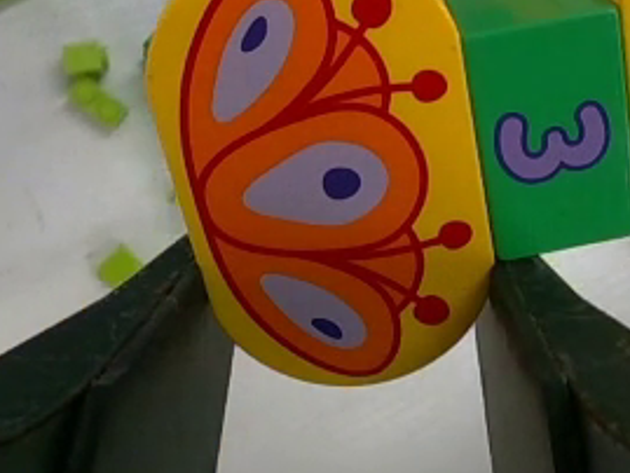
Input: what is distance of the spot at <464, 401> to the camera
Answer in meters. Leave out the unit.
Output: 0.295
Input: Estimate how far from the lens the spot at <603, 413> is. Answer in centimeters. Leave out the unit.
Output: 7.4
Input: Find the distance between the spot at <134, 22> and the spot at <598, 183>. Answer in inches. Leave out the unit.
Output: 7.3
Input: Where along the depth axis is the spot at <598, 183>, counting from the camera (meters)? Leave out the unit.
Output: 0.113
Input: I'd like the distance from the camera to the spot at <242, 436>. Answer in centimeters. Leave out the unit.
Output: 28.3
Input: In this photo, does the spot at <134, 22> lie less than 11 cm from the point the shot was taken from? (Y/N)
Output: N
